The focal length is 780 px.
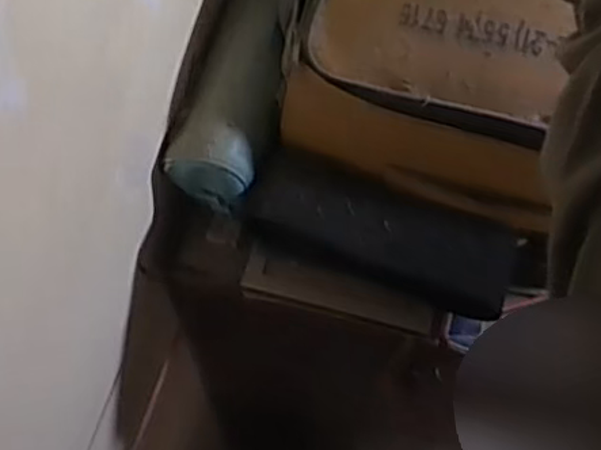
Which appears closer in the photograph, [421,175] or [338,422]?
[421,175]

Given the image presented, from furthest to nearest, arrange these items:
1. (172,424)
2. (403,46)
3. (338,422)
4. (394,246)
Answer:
(338,422) → (172,424) → (394,246) → (403,46)

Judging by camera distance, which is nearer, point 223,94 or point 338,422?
point 223,94

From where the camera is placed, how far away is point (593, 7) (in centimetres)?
24.2

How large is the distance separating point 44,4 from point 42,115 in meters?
0.074

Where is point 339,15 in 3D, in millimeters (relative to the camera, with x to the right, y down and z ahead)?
(37, -194, 709)

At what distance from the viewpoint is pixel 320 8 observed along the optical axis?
0.708 meters

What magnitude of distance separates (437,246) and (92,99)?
14.25 inches

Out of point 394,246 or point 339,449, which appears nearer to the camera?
point 394,246

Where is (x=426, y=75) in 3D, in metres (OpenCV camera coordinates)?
(0.114, -0.135, 0.692)

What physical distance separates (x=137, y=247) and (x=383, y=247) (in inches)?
9.70

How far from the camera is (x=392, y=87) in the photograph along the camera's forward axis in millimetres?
688

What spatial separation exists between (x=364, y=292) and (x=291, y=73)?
229 mm

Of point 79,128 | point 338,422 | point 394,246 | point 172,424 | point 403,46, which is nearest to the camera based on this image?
point 79,128

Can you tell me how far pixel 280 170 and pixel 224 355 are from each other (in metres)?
1.164

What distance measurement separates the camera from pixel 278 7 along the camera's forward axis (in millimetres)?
782

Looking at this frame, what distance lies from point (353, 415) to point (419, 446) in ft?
0.578

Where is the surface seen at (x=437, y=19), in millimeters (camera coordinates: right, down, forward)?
(122, -183, 681)

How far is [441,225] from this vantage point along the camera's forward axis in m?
0.748

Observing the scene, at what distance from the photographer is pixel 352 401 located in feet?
5.628

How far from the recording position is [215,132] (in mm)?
747

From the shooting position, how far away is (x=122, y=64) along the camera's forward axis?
1.947ft

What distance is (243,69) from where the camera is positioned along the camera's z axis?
2.456 feet
